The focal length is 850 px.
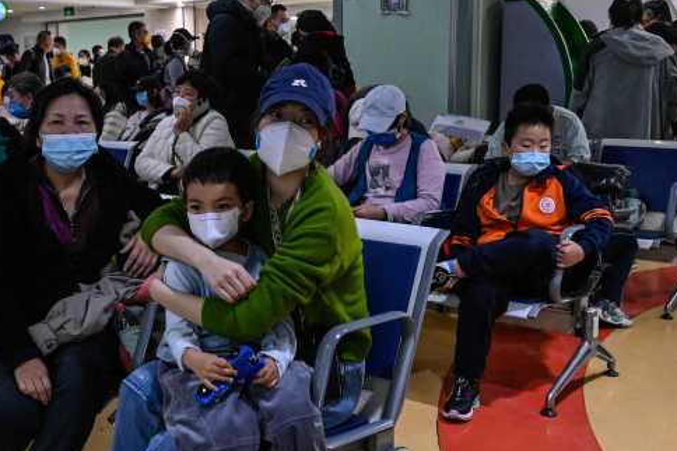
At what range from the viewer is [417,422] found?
3076 mm

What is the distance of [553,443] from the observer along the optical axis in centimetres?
295

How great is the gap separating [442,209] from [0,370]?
2.04 m

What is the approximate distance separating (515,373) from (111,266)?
1.89 meters

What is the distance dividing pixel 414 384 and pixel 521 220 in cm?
77

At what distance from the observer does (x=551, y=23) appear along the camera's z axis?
20.2ft

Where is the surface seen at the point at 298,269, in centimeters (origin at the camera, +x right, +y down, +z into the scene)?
(-9, 10, 186)

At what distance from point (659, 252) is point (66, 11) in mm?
19188

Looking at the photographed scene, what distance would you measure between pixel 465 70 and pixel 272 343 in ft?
15.3

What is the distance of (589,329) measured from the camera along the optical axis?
130 inches

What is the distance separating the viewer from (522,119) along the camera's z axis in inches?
128

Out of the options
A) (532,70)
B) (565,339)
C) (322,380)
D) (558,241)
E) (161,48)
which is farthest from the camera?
(161,48)

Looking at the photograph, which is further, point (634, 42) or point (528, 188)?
point (634, 42)

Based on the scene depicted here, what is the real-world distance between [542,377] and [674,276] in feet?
7.16

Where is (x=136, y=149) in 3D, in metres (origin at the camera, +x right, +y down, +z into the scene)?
(-1.07, -0.40, 4.39)

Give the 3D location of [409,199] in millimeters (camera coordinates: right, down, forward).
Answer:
(280, -107, 3552)

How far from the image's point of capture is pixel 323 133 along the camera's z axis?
7.29 ft

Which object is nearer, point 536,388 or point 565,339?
point 536,388

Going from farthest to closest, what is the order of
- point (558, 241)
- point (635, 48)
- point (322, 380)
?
point (635, 48) > point (558, 241) > point (322, 380)

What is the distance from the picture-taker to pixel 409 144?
3.63 meters

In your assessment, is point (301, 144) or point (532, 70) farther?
point (532, 70)

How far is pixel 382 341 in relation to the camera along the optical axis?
2.15m

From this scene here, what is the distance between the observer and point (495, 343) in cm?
402
